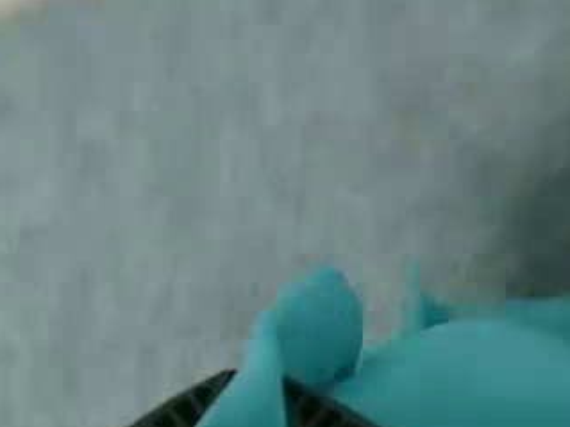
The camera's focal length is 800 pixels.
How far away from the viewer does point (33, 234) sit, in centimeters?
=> About 36.1 cm.
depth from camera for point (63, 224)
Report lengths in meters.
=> About 0.356 m.
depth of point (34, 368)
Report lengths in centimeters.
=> About 33.9 cm.
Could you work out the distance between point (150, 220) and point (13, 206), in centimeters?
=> About 7.5 cm.
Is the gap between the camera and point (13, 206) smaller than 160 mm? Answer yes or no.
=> No.
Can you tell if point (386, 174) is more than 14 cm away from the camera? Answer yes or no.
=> Yes.
